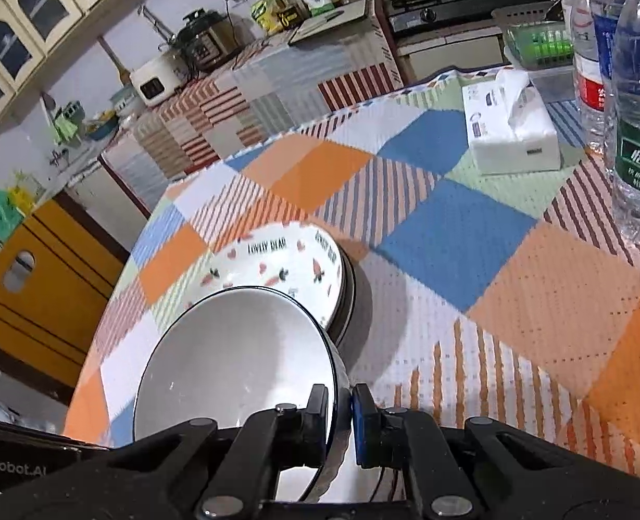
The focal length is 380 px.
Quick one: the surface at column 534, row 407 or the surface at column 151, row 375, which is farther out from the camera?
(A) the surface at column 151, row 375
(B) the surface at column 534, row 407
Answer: B
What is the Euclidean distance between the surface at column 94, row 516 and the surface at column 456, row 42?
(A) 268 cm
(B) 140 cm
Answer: B
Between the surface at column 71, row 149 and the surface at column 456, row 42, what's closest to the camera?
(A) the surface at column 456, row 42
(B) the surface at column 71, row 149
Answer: A
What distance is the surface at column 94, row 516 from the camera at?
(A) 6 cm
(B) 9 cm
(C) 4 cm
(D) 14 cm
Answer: C
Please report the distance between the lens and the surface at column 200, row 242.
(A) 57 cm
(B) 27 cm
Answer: A
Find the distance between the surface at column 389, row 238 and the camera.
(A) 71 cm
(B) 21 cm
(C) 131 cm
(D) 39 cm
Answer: D
